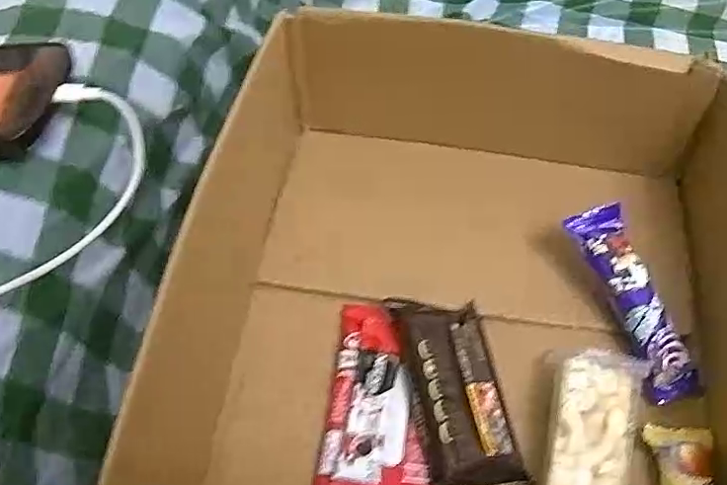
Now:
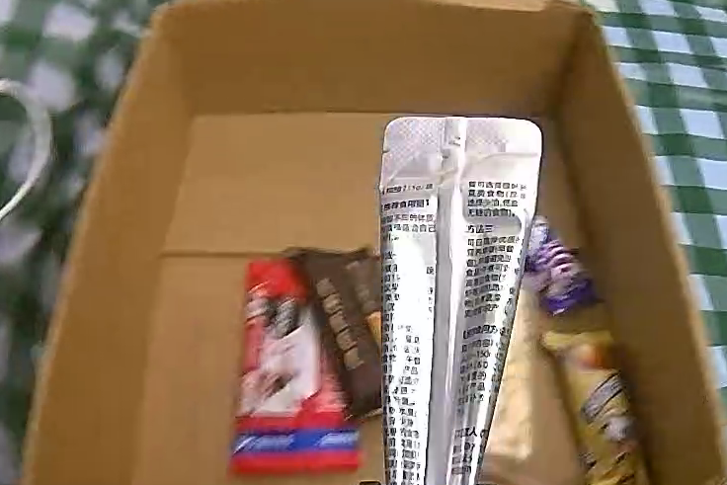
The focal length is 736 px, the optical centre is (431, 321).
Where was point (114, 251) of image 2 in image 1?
[204, 288]
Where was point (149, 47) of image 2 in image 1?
[263, 56]
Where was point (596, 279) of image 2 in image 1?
[703, 369]
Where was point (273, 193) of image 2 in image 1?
[377, 230]
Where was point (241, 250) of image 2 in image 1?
[337, 290]
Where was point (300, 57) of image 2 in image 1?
[421, 87]
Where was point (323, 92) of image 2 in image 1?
[441, 125]
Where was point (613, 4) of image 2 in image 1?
out of view
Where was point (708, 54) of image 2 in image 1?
out of view
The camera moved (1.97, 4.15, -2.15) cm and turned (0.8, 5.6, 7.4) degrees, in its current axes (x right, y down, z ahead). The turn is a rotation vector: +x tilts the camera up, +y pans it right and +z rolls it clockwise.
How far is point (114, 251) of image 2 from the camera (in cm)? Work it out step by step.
In image 1: (204, 288)
Lens distortion: too large to triangulate
Depth by eye ≈ 35.8 cm
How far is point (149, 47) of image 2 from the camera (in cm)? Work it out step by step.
In image 1: (263, 56)
Lens distortion: too large to triangulate
Depth by eye ≈ 39.8 cm
